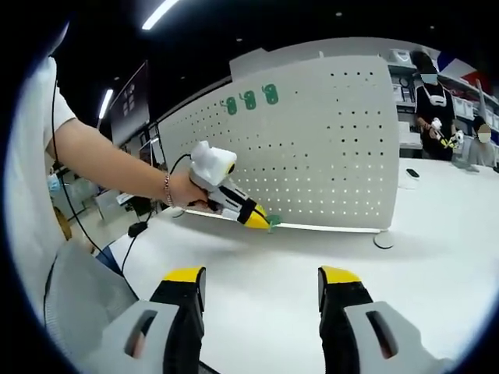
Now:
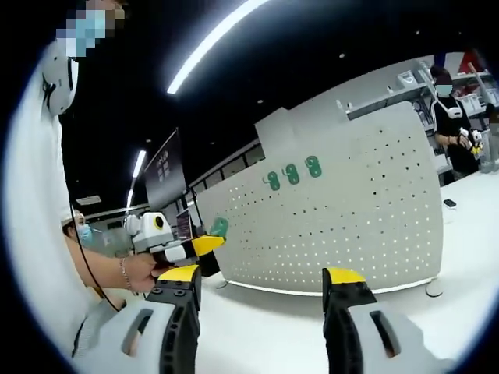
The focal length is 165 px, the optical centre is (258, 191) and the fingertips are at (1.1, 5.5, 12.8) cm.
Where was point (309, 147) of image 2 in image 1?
[271, 74]
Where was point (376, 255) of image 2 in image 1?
[325, 200]
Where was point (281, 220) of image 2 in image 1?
[235, 146]
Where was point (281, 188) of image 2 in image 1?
[237, 112]
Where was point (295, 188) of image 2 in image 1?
[251, 114]
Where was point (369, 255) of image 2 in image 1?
[317, 199]
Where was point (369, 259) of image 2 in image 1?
[317, 202]
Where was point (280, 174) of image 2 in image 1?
[237, 98]
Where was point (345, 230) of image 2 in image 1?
[296, 170]
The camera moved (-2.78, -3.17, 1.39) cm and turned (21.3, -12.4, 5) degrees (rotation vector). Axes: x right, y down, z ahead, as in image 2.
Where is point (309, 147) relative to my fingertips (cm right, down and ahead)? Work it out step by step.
Match in image 1: (271, 74)
Lens distortion: too large to triangulate
Estimated depth ≈ 31.9 cm
Right of the camera ≈ 10.5 cm
Down from the camera ≈ -9.0 cm
Offset = (right, down, depth) - fingertips = (10.5, -9.0, 31.9) - (1.1, 5.5, 12.8) = (9.4, -14.5, 19.1) cm
Would closing now pinch that exact spot? no
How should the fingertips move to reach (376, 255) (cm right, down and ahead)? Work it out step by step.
Match in image 1: (325, 200)
Lens distortion: too large to triangulate
Estimated depth ≈ 25.2 cm
Right of the camera ≈ 23.8 cm
Down from the camera ≈ 12.9 cm
Offset = (right, down, depth) - fingertips = (23.8, 12.9, 25.2) - (1.1, 5.5, 12.8) = (22.7, 7.4, 12.4) cm
Would closing now pinch that exact spot? no
